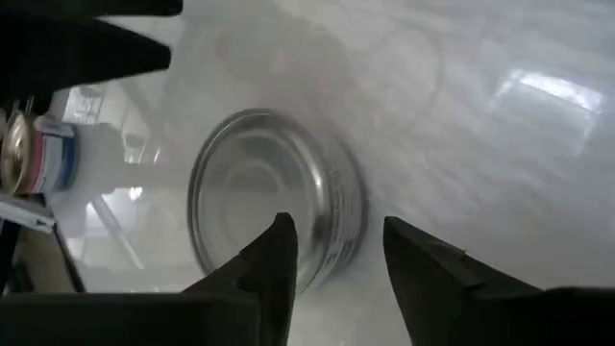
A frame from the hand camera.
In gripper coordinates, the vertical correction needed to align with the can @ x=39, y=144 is 24 millimetres down.
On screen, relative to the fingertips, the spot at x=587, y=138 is higher.
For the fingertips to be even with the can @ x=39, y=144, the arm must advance 198 millimetres.
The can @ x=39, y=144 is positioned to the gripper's left.
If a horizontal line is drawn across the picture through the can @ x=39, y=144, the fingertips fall below it.
